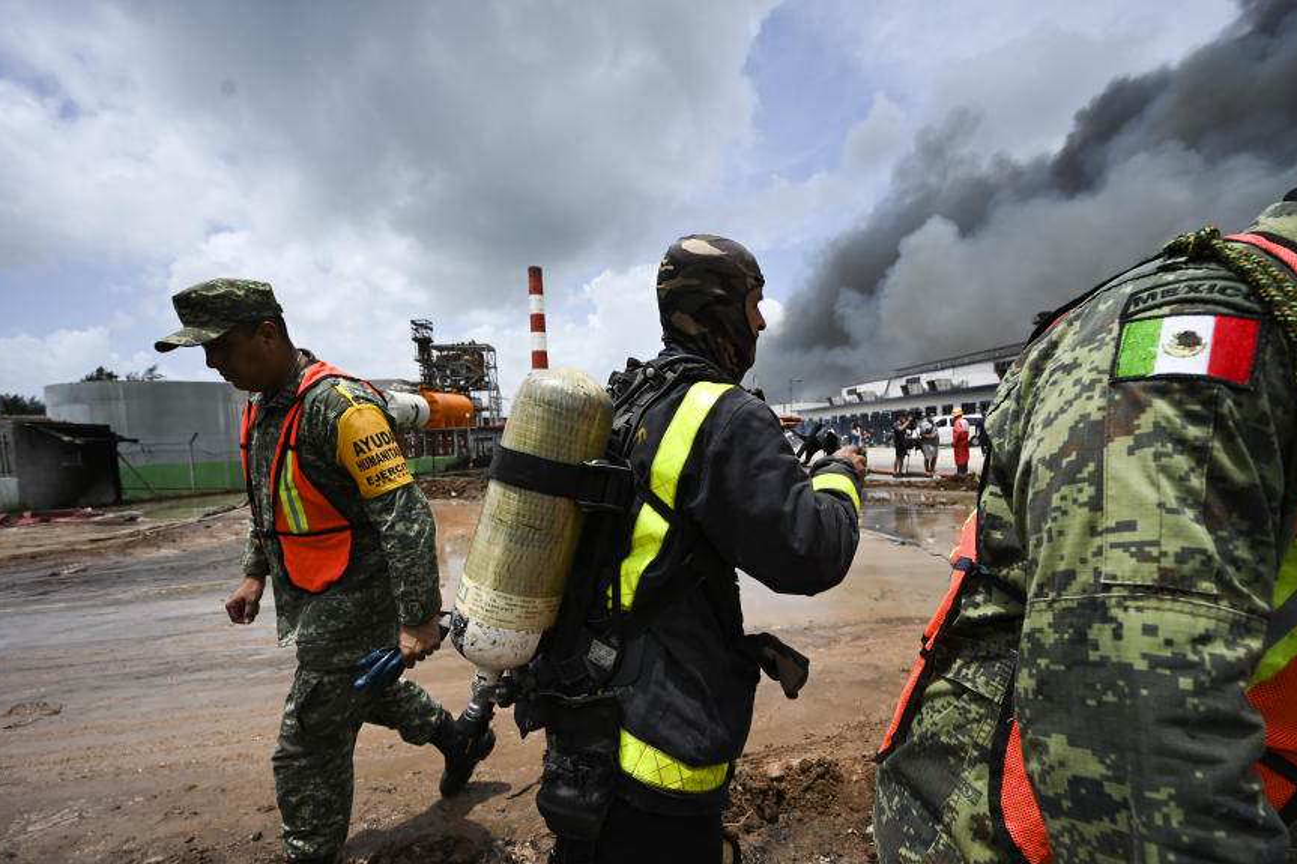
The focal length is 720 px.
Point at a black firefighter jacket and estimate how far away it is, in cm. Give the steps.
Pixel: (699, 616)
Opposite edges: (666, 809), (756, 397)
Size in the image = √((756 − 666)² + (809 − 397)²) = 422 px
True size ≈ 71.1 cm
Distance from the camera = focal length × true size ÷ size in the image = 720 × 71.1 ÷ 422 = 121.3 cm
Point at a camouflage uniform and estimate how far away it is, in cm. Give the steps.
Pixel: (338, 618)
Opposite edges: (338, 379), (338, 848)
Size in the image = 848 − 379 = 469 px
True size ≈ 115.7 cm
Distance from the camera = focal length × true size ÷ size in the image = 720 × 115.7 ÷ 469 = 177.6 cm
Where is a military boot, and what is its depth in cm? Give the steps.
Pixel: (460, 752)
Opposite edges: (447, 798), (466, 717)
Size in the image = √((466 − 447)² + (798 − 717)²) = 83 px
True size ≈ 25.9 cm
Distance from the camera = focal length × true size ÷ size in the image = 720 × 25.9 ÷ 83 = 224.7 cm
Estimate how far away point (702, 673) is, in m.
1.232
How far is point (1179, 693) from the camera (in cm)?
69.1
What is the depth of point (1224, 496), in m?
0.708
